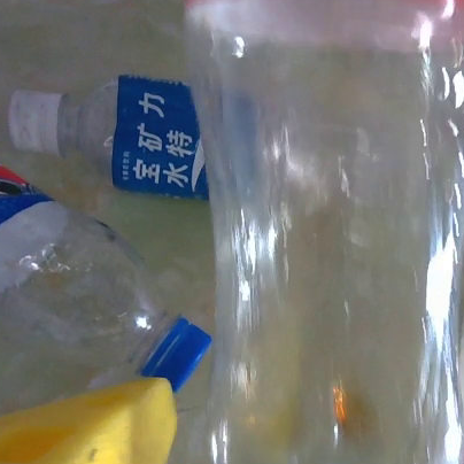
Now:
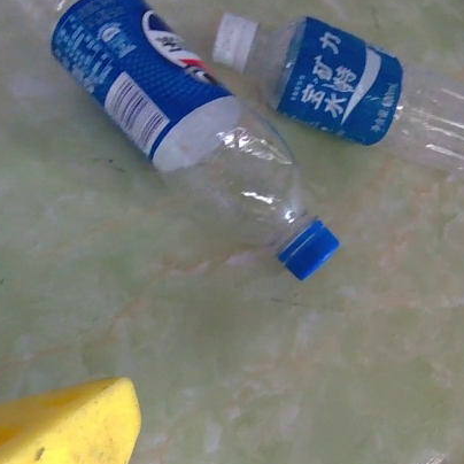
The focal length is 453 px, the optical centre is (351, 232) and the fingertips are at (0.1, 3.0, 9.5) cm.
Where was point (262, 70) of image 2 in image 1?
[82, 149]
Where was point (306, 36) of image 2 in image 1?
[121, 102]
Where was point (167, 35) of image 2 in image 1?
out of view
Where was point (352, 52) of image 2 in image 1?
[181, 110]
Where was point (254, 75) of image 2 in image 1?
[76, 152]
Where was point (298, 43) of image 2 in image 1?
[113, 113]
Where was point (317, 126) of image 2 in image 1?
[168, 196]
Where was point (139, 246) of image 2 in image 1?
out of view
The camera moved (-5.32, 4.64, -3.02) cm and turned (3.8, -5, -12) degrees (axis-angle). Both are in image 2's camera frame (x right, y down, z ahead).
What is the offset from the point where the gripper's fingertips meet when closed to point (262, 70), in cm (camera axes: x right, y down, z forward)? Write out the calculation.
In image 1: (82, 149)
Lens distortion: small
Without the rotation = (82, 149) rotated by (-3.8, 5, 12) degrees = (154, 136)
Shift in x = 154 − 262 = -108 px
Pixels from centre = 154 − 351 = -197 px
Depth = (focal length × move right − pixels from centre × move ahead) / shift = (453 × (-5.32) − (-197) × (-3.02)) / (-108) = (-2409.96 − 594.94) / (-108) = -3004.9 / (-108) = 27.8 cm
Right of the camera = (x − centre x) × depth / focal length = (262 − 351) × 27.8 / 453 = -5.5 cm
Down from the camera = (y − centre y) × depth / focal length = (70 − 232) × 27.8 / 453 = -9.9 cm
Offset = (right, down, depth) − fingertips = (-5.5, -9.9, 27.8) − (0.1, 3.0, 9.5) = (-5.6, -12.9, 18.3) cm
Would the fingertips close on that exact spot? no
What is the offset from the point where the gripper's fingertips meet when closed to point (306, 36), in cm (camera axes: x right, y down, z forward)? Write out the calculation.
In image 1: (121, 102)
Lens distortion: small
Without the rotation = (121, 102) rotated by (-3.8, 5, 12) degrees = (199, 100)
Shift in x = 199 − 306 = -107 px
Pixels from centre = 199 − 351 = -152 px
Depth = (focal length × move right − pixels from centre × move ahead) / shift = (453 × (-5.32) − (-152) × (-3.02)) / (-107) = (-2409.96 − 459.04) / (-107) = -2869 / (-107) = 26.8 cm
Right of the camera = (x − centre x) × depth / focal length = (306 − 351) × 26.8 / 453 = -2.7 cm
Down from the camera = (y − centre y) × depth / focal length = (36 − 232) × 26.8 / 453 = -11.6 cm
Offset = (right, down, depth) − fingertips = (-2.7, -11.6, 26.8) − (0.1, 3.0, 9.5) = (-2.8, -14.6, 17.3) cm
Would the fingertips close on that exact spot? no
